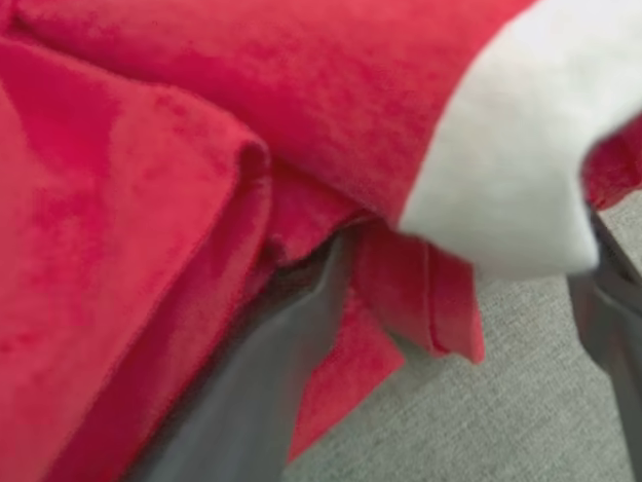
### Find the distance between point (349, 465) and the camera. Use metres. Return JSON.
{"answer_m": 0.117}

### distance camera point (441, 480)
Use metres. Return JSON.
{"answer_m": 0.121}

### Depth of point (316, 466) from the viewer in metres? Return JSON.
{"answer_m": 0.116}

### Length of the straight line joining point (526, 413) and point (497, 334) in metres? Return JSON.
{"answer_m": 0.022}

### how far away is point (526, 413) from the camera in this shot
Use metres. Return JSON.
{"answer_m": 0.132}

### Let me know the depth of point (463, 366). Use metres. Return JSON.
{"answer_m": 0.132}

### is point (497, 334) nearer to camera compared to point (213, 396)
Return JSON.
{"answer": false}

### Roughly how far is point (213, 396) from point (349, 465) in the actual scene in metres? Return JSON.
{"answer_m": 0.059}

